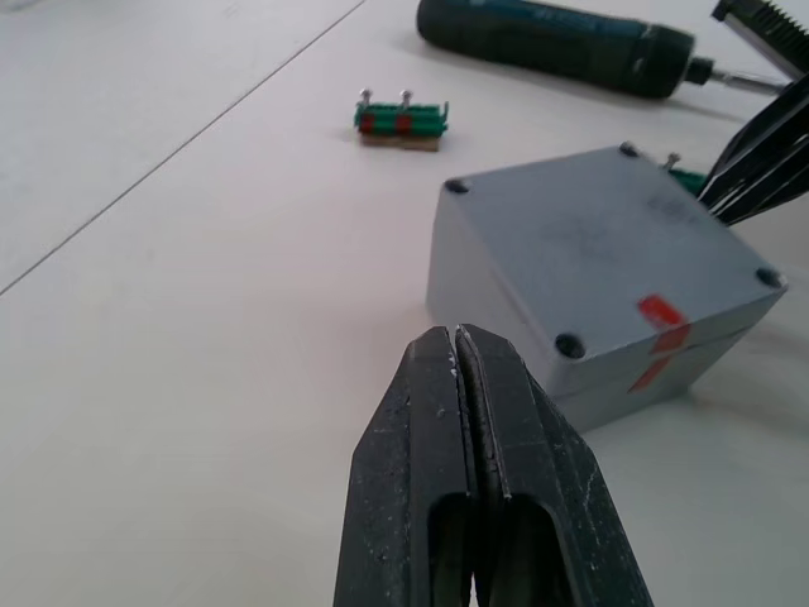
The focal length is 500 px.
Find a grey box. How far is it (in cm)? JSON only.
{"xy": [588, 252], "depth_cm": 14.3}
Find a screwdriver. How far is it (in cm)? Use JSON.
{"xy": [627, 56], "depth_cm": 28.7}
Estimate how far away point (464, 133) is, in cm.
27.1
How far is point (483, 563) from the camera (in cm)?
6.2
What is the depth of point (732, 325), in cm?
14.2
